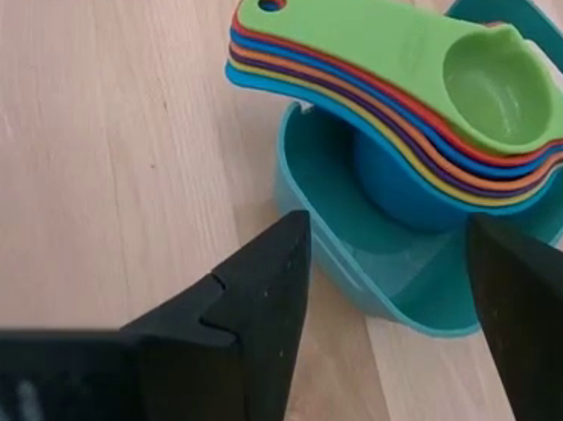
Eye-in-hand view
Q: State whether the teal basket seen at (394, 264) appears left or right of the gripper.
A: Looks like right.
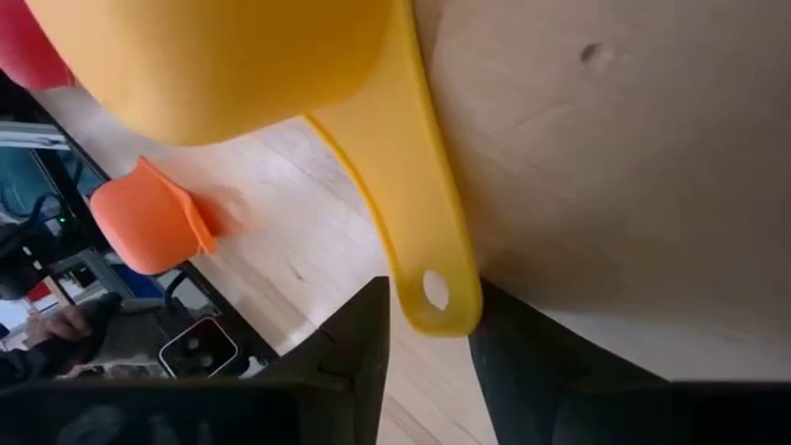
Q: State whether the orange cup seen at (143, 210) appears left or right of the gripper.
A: Looks like left.
